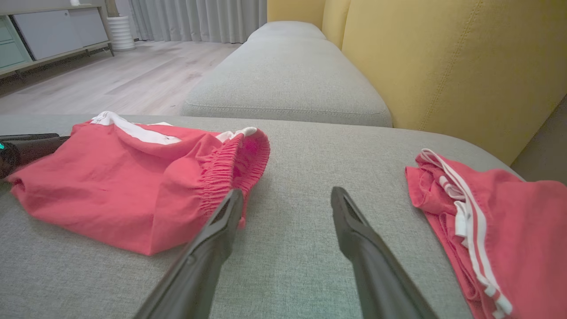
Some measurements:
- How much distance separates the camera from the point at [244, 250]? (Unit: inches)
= 6.8
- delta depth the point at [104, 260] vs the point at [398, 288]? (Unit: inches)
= 3.9
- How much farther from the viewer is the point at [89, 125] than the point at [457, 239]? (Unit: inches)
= 4.0
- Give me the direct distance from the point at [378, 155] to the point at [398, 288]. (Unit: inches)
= 10.2
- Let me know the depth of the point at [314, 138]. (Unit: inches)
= 12.7
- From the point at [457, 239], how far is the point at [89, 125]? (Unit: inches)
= 17.0
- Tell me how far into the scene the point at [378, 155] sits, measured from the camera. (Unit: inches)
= 11.5
